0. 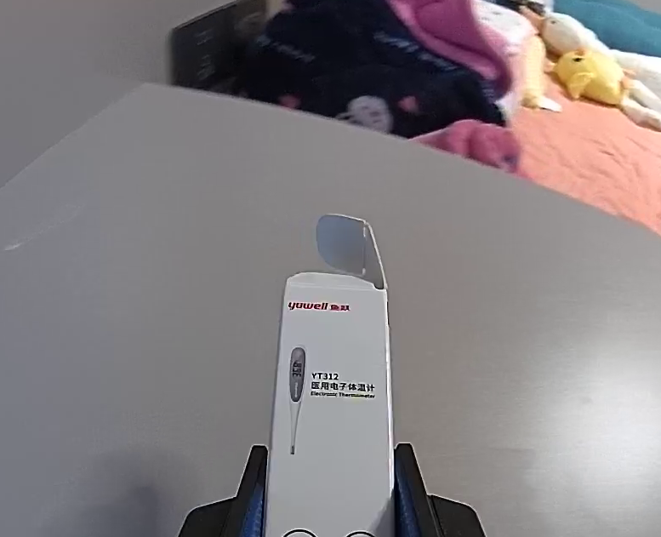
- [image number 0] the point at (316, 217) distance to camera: 308 millimeters
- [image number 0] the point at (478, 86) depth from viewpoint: 488 millimeters
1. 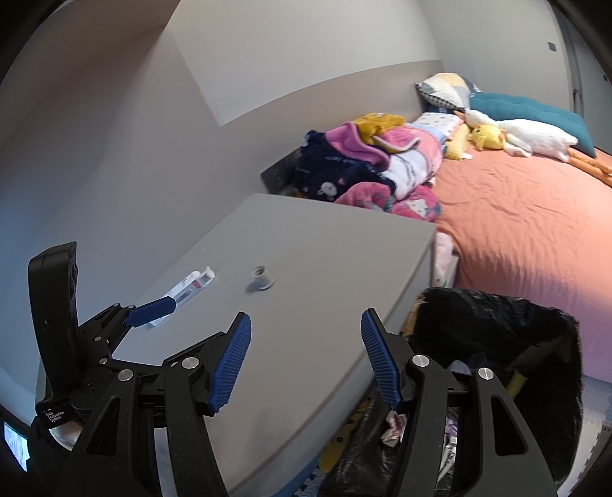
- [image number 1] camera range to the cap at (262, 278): 344 millimeters
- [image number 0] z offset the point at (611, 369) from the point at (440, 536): 164 millimeters
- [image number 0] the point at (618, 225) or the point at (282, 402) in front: the point at (282, 402)
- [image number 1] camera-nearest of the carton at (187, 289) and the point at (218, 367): the point at (218, 367)
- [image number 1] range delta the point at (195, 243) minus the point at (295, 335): 286 millimeters
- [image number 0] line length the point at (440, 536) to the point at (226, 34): 543 millimeters
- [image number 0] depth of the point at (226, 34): 516 millimeters
